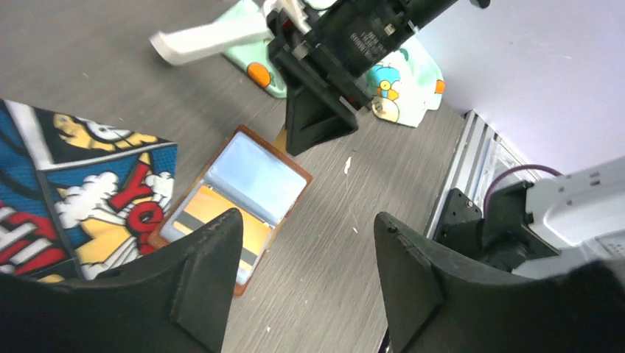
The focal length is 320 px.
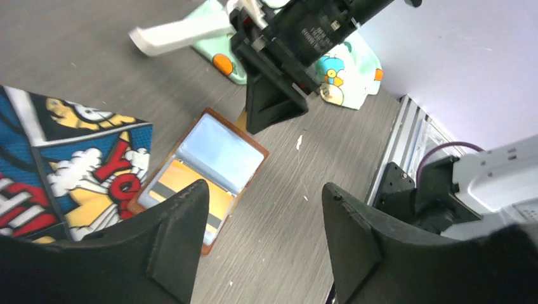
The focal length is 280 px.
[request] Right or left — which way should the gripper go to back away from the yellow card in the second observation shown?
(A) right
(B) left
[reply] A
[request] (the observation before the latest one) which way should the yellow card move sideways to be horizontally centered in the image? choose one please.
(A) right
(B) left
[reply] A
